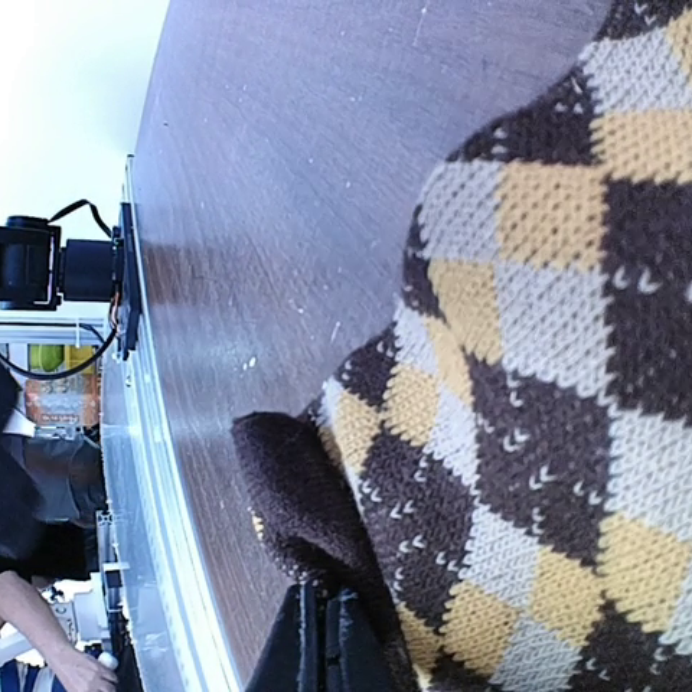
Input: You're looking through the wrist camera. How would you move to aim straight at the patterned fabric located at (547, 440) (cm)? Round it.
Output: right by 3 and up by 6
